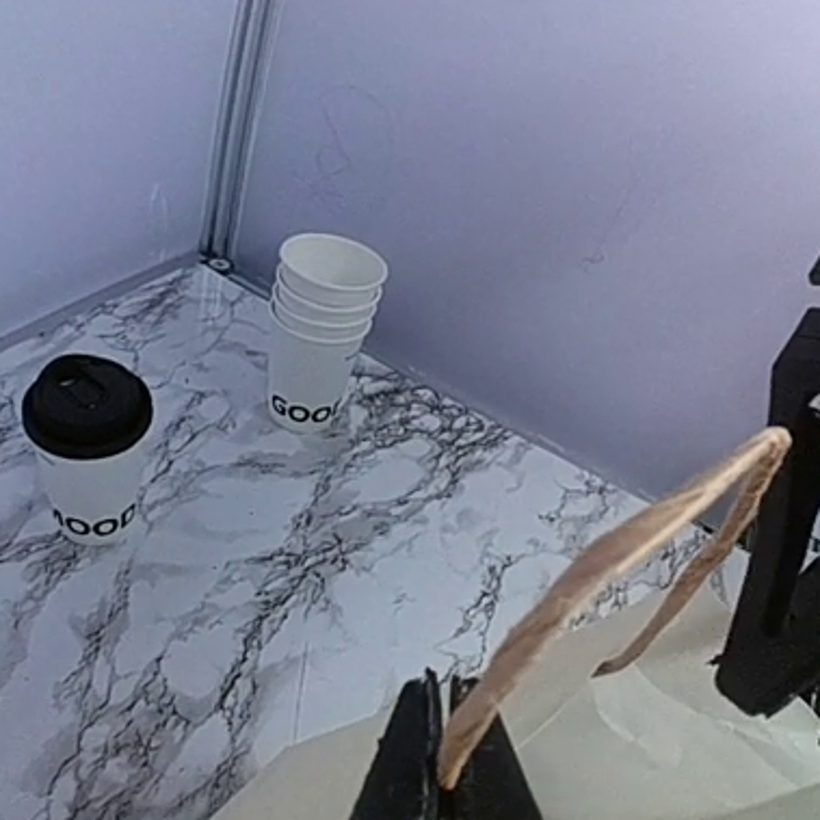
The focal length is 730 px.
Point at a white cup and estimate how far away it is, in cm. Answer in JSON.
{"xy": [327, 271], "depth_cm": 60.8}
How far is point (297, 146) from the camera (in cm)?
82.0
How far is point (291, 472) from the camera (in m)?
0.601
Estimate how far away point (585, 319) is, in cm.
73.4
